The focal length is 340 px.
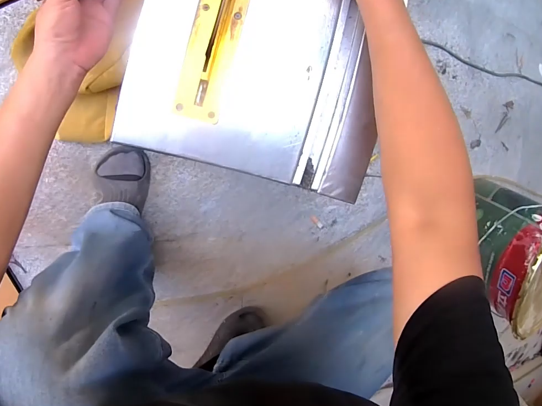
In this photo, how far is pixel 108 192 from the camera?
1.871ft

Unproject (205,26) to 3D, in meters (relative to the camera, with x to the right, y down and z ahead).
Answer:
(-0.059, -0.187, 0.323)

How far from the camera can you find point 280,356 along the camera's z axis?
48.8 cm

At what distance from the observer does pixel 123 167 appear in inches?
22.68

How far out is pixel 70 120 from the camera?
0.553m

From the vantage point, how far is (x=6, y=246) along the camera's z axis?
0.270 m

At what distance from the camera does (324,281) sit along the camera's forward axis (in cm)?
83.1

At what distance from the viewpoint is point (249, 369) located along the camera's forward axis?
47.6 cm

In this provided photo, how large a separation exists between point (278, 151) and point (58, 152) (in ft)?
1.496

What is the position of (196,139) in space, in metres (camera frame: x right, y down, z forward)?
(-0.078, -0.069, 0.356)

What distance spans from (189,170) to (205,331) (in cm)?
38.5

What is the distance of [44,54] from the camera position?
248 millimetres

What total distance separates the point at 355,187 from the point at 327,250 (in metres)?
0.385

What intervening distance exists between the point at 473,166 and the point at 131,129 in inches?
35.07

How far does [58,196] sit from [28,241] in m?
0.135

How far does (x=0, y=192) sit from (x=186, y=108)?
0.208m

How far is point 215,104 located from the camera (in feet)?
1.152

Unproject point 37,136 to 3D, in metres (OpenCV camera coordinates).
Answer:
(-0.219, -0.070, 0.269)
